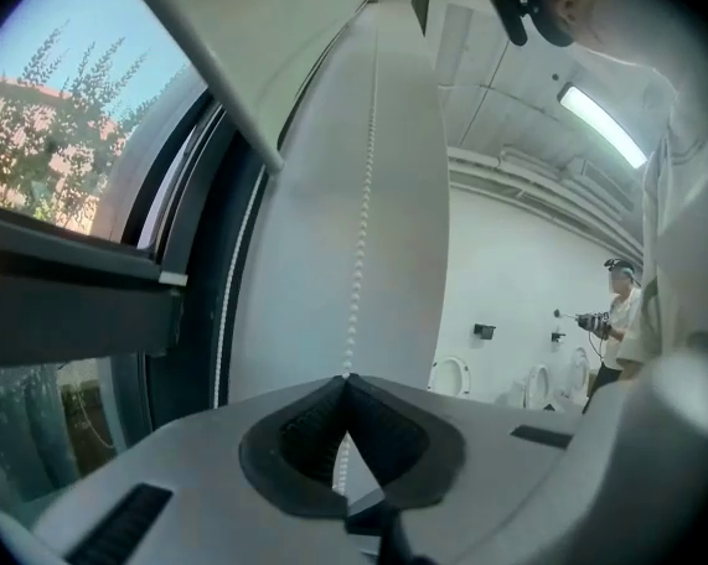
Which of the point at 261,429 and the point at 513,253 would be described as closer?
the point at 261,429

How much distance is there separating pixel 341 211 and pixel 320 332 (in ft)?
0.435

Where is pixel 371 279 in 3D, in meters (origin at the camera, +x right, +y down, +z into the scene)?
(0.017, -0.003, 0.182)

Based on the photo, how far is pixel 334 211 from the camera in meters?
0.199

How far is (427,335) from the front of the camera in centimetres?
17.0

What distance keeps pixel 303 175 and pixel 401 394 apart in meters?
0.245

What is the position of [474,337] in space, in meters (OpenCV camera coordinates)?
(1.157, 0.519, 1.598)

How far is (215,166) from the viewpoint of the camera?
16.0 centimetres

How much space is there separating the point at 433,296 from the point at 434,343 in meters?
0.045

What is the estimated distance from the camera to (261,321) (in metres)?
0.193

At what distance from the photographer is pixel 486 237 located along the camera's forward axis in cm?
173.3

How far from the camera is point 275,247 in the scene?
0.203 meters

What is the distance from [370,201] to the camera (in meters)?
0.193

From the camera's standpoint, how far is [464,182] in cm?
171.2

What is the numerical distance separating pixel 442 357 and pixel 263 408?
5.602 feet

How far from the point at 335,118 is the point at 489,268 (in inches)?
79.66

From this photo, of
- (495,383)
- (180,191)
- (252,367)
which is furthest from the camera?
(495,383)

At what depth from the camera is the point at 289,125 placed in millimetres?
228

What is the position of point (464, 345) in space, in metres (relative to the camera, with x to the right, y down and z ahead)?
(1.052, 0.585, 1.596)

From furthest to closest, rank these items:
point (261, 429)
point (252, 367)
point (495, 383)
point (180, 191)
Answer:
1. point (495, 383)
2. point (252, 367)
3. point (180, 191)
4. point (261, 429)

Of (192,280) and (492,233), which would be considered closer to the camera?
(192,280)

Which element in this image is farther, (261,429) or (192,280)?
(192,280)

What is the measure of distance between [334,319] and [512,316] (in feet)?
7.146
